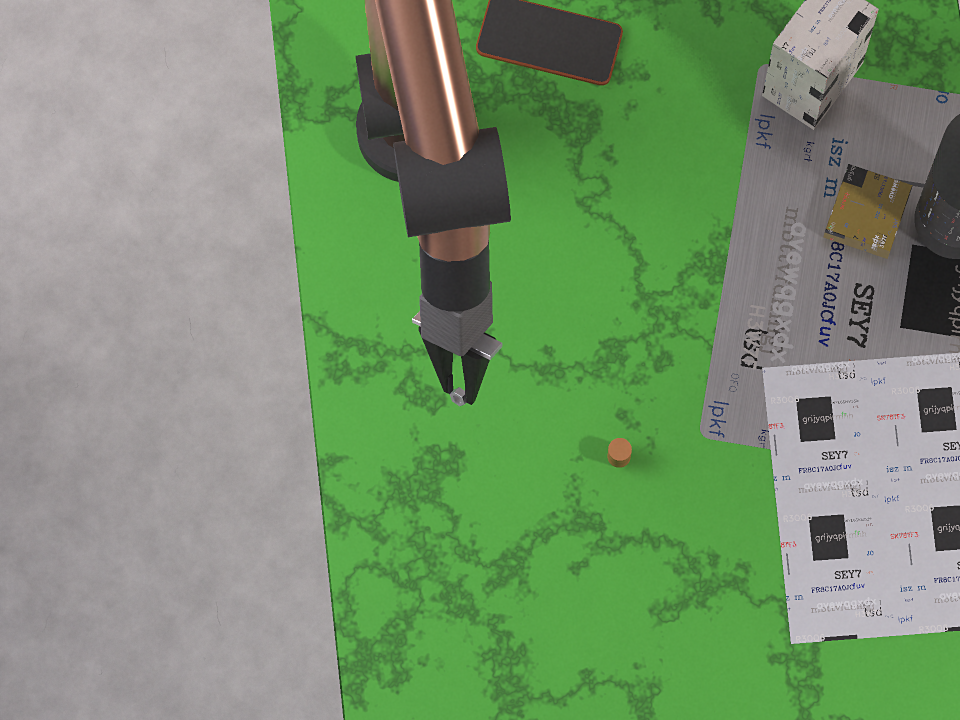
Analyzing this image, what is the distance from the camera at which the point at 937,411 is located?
3.470m

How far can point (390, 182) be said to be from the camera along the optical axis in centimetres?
354.5

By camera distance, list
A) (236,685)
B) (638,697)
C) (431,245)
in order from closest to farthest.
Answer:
(431,245), (638,697), (236,685)

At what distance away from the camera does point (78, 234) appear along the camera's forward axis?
4417 millimetres

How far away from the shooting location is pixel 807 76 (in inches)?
135.17

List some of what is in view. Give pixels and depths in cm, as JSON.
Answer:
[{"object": "box", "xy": [867, 211], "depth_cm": 350.1}, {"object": "phone", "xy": [550, 40], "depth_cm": 357.8}]

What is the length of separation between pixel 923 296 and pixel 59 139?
4.680 ft

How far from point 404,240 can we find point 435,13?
615mm

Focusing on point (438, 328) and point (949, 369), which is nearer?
point (438, 328)

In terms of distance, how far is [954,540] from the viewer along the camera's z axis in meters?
3.433

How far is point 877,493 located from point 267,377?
1155mm

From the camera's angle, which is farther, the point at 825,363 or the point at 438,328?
the point at 825,363

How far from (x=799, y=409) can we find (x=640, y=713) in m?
0.366

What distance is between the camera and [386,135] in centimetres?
342.6

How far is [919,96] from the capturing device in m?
3.566

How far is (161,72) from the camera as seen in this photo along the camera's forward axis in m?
4.478

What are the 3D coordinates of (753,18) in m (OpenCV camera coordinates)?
(0.298, -0.372, 3.592)

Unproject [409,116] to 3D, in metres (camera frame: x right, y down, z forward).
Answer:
(-0.064, -0.220, 2.978)
